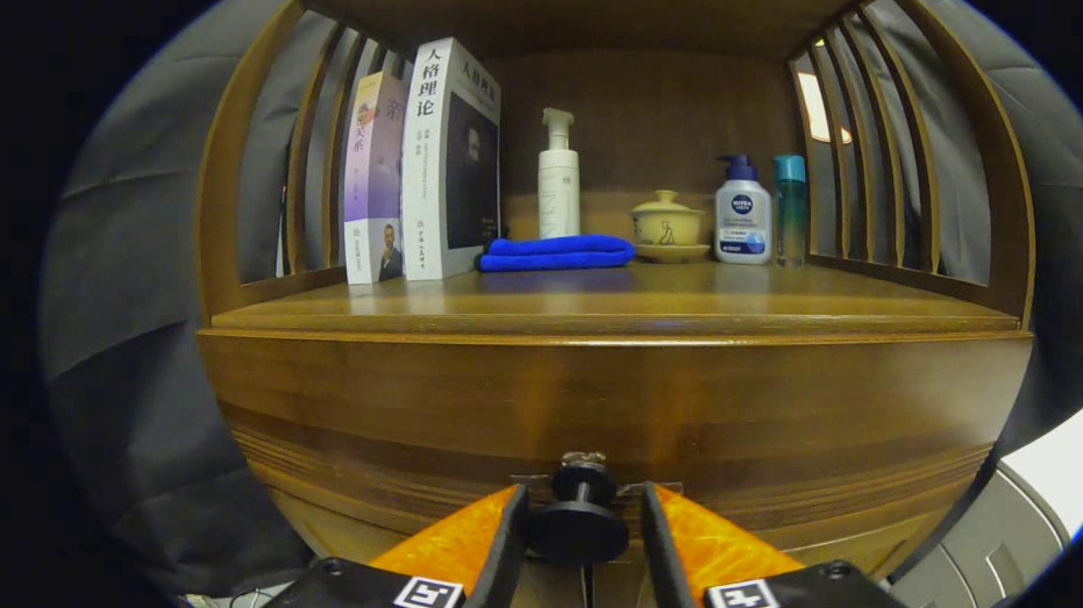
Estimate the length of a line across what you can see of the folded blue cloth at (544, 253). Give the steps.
Physical size ≈ 13.3 cm
Endpoints: (481, 256), (635, 249)
Apparent size = √((635 - 481)² + (256 - 249)²) = 154 px
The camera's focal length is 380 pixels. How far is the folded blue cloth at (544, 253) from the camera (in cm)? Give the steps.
Depth = focal length · physical size / apparent size = 380 · 13.3 / 154 = 32.8 cm
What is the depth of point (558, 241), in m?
0.318
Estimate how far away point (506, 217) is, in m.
0.456
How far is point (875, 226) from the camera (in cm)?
28.0
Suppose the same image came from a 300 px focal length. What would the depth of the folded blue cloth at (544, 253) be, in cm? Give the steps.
Depth = focal length · physical size / apparent size = 300 · 13.3 / 154 = 25.9 cm
